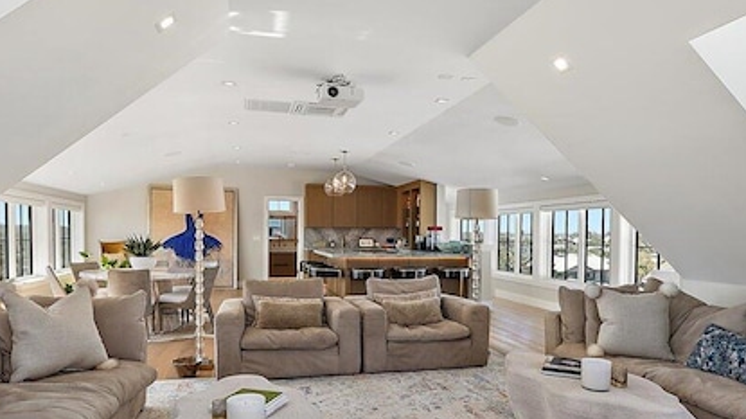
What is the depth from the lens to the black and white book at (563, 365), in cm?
318.8
